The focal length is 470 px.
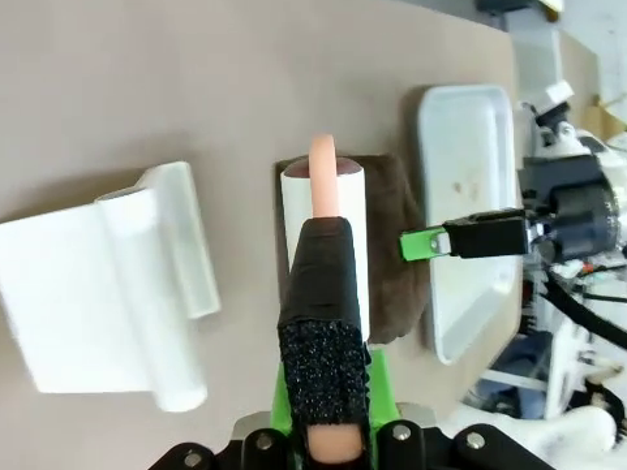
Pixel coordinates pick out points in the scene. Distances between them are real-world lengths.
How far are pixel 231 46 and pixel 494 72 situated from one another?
1.856 feet

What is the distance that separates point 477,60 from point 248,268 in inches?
21.26

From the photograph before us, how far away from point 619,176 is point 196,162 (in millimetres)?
328

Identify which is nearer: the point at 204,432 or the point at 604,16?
the point at 204,432

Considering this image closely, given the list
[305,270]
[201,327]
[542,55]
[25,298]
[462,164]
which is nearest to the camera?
[305,270]

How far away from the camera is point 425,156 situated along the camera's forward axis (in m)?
0.52

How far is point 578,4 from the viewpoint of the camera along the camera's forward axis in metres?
2.87

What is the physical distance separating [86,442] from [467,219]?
319 millimetres

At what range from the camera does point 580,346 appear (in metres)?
2.36

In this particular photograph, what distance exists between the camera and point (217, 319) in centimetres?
34.4

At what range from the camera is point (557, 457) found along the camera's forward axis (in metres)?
0.72

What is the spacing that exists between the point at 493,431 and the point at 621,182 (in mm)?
313

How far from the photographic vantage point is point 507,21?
3.53 m

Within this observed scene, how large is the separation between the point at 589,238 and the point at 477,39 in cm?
48.9

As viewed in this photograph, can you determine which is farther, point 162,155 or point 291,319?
point 162,155

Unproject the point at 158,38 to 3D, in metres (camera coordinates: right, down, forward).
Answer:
(-0.104, -0.133, 0.287)

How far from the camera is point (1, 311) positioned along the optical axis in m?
0.22

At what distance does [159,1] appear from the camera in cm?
28.3

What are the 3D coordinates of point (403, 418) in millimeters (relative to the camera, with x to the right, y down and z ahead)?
(23, 47, 113)

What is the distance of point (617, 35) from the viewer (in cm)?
274.5

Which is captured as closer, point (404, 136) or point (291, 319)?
point (291, 319)

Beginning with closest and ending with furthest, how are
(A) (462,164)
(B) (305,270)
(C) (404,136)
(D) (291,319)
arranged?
(D) (291,319), (B) (305,270), (C) (404,136), (A) (462,164)

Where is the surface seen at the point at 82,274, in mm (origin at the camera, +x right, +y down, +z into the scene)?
(-113, 18, 211)
